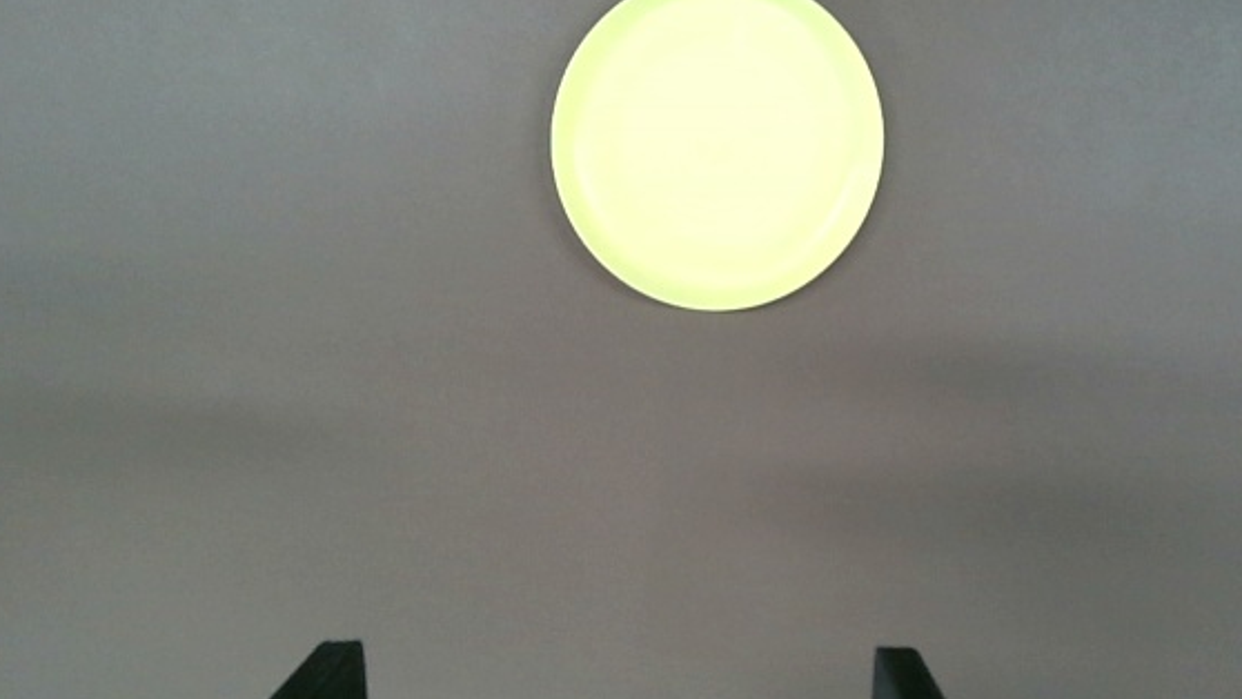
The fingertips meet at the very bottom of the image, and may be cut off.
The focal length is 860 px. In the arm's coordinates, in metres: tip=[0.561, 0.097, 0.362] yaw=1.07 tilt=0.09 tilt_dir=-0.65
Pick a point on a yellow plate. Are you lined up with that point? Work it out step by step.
Yellow plate: pixel (717, 141)
Going straight down, the gripper lands at: (671, 331)
Offset right in the picture ≈ 0.028 m
Offset up in the picture ≈ 0.110 m
Picture right, in the arm's axes = (cos(yaw), sin(yaw)) = (cos(1.07), sin(1.07)) = (0.480, 0.877)
Picture up, in the arm's axes = (-sin(yaw), cos(yaw)) = (-0.877, 0.480)
Move = offset right * picture right + offset up * picture up = 0.028 * (0.480, 0.877) + 0.110 * (-0.877, 0.480) = (-0.083, 0.077) m
Goal = tip + move = (0.561, 0.097) + (-0.083, 0.077) = (0.478, 0.174) m
Length of the move = sqrt((-0.083)^2 + 0.077^2) = 0.113 m
Lined up (within 0.02 m)? 0.113 >= 0.02, so no
